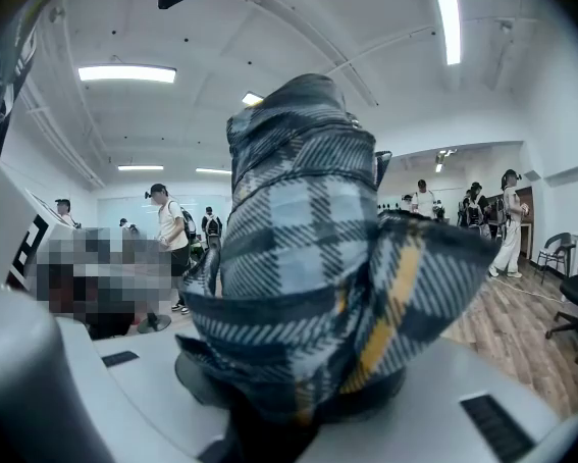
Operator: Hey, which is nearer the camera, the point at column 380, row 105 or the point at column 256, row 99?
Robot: The point at column 256, row 99 is closer.
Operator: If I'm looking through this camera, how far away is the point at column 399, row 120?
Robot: Maybe 2.50 m.
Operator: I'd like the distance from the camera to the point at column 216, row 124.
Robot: It's roughly 3.62 m from the lens.
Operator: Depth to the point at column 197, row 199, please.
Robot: Close to 5.28 m.
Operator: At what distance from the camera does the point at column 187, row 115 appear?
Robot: Estimated at 3.01 m.
